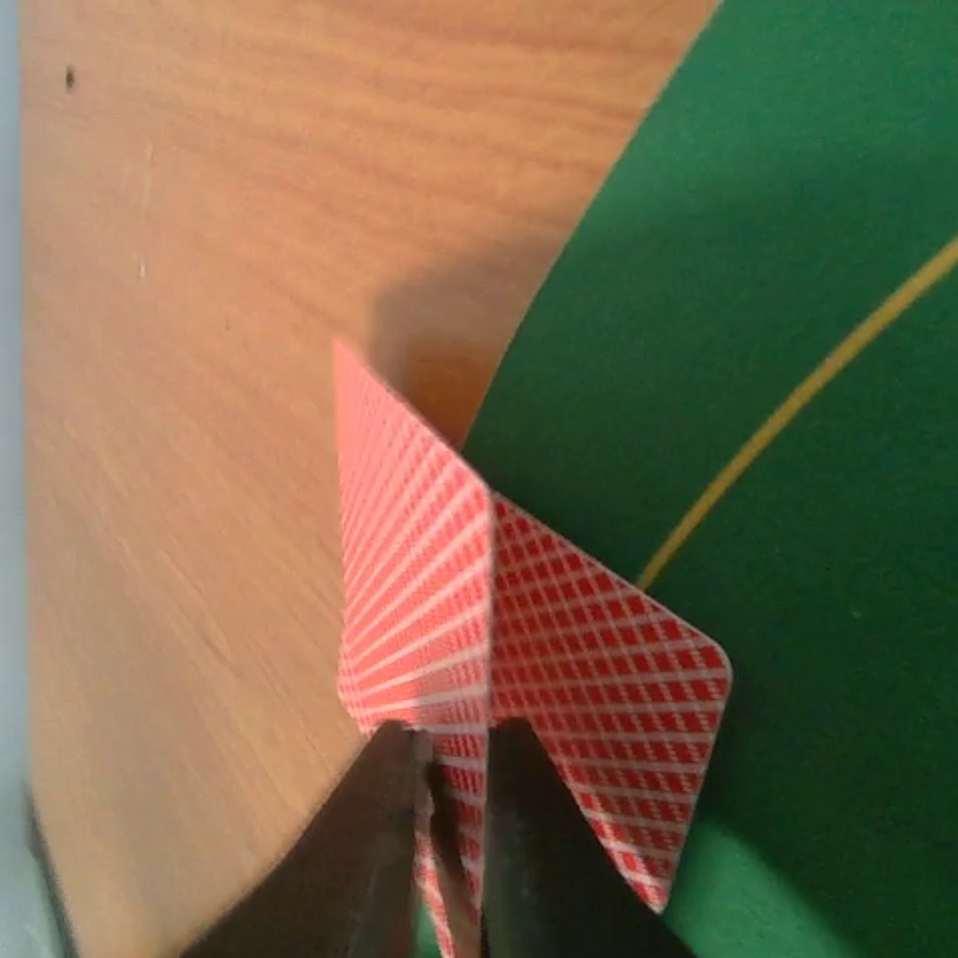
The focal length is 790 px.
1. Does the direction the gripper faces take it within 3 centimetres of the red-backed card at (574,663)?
Yes
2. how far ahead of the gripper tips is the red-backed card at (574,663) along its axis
0.010 metres
